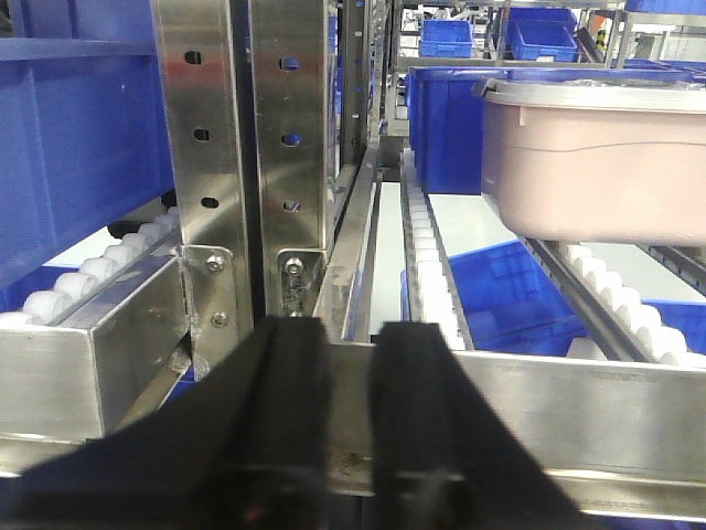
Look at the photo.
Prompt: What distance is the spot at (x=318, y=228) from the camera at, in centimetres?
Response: 38.5 centimetres

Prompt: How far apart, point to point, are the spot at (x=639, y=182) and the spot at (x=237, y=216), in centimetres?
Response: 37.5 centimetres

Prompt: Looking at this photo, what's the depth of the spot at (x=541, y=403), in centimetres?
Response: 28.4 centimetres

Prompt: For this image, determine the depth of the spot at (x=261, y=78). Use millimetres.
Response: 341 millimetres

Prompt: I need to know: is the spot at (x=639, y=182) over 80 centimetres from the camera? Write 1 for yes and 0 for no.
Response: 0

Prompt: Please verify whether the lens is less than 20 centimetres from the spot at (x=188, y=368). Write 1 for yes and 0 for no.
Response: 0

